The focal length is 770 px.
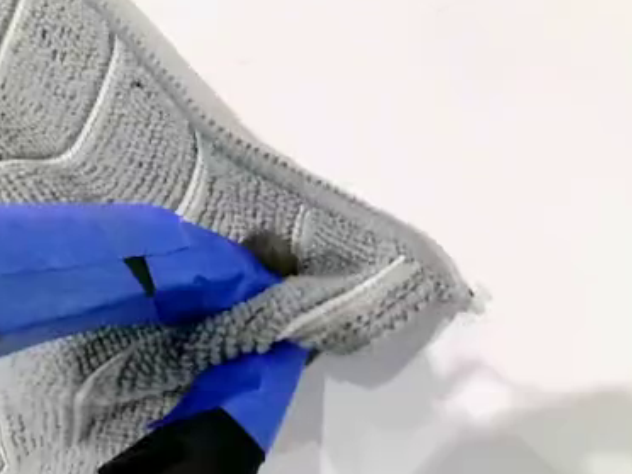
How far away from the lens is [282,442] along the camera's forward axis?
0.155m

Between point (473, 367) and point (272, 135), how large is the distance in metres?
0.052

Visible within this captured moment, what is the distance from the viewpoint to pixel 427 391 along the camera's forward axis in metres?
0.133

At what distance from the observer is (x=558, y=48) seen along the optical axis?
0.104 meters

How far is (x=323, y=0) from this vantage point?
0.393ft

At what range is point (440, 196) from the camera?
0.395ft

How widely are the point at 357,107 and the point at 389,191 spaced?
0.047ft

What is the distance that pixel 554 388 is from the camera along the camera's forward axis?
0.120 meters

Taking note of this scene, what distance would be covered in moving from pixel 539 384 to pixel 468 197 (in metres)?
0.032

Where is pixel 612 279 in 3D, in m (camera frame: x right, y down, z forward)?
(0.043, 0.006, 0.110)

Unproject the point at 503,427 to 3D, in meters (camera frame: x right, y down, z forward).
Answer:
(0.031, 0.032, 0.128)

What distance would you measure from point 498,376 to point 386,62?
0.177ft

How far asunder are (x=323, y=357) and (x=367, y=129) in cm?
4.5

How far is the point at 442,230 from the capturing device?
0.401 feet

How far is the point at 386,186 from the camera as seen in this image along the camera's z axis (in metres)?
0.125

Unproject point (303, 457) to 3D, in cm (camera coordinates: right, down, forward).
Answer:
(-0.2, 4.4, 15.3)

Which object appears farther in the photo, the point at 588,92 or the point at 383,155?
the point at 383,155

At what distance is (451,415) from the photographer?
13.2 cm
